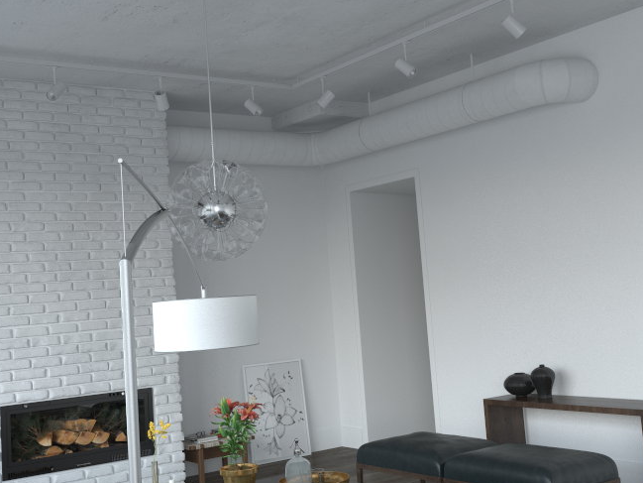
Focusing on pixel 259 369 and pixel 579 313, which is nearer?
pixel 579 313

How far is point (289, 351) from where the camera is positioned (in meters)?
8.39

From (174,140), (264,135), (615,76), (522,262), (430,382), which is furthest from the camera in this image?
(430,382)

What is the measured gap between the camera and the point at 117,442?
672 centimetres

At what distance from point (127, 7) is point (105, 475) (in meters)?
3.50

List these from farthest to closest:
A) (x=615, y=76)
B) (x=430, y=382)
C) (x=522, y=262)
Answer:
1. (x=430, y=382)
2. (x=522, y=262)
3. (x=615, y=76)

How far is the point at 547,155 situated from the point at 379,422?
10.6 feet

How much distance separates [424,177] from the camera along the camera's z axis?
761 cm

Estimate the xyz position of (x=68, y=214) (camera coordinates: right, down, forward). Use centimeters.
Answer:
(-191, -20, 664)

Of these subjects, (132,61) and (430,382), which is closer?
(132,61)

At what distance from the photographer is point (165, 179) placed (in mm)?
7143

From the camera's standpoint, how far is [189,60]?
634 cm

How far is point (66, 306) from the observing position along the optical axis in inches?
259

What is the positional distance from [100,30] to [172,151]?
76.1 inches

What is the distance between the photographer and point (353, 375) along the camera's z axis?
8.48 m

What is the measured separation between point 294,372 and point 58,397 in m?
2.51

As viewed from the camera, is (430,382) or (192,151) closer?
(192,151)

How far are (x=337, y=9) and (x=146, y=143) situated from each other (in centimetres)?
231

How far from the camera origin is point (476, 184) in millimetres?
7114

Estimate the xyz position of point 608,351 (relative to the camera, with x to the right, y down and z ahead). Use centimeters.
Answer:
(199, 76, 613)

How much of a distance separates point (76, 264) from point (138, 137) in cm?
115

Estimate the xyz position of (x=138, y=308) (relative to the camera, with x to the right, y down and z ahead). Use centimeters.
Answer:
(-143, 53, 690)

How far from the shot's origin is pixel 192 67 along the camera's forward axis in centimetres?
656
